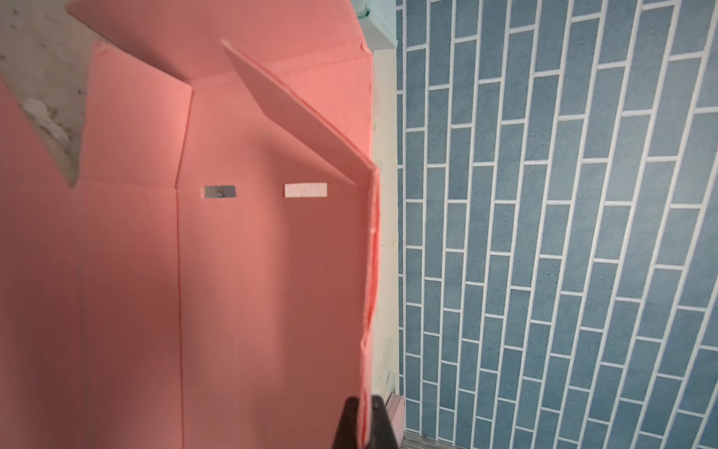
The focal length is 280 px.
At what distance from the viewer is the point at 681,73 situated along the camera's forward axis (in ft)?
1.349

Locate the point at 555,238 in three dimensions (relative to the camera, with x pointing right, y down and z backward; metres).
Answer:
(0.349, 0.024, -0.504)

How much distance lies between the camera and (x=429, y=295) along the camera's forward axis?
0.611 m

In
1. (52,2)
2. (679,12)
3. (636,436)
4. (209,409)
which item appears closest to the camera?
(52,2)

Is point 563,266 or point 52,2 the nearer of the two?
point 52,2

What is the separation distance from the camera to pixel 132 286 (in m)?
0.115

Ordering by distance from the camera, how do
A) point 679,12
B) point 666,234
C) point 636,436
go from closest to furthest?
point 679,12 → point 666,234 → point 636,436

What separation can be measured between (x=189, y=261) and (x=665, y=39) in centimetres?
62.6

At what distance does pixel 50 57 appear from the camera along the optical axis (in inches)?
3.95

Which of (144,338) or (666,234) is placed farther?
(666,234)

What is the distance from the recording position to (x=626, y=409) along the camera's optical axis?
1.703ft

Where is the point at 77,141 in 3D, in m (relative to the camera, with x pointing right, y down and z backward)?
(-0.101, -0.027, -0.106)

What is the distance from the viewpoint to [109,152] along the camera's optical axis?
111mm

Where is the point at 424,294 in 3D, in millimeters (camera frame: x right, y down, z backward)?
(144, 146, -615)

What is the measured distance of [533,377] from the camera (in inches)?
22.38

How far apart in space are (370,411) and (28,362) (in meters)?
0.107

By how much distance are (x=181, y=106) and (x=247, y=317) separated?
9.3cm

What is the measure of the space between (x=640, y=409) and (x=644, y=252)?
0.974 ft

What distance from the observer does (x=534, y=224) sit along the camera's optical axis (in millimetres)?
513

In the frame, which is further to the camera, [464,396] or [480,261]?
[464,396]

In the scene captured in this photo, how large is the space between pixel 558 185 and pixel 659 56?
19.3 centimetres

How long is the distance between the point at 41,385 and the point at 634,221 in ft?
2.173

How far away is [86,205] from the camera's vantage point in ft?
0.337
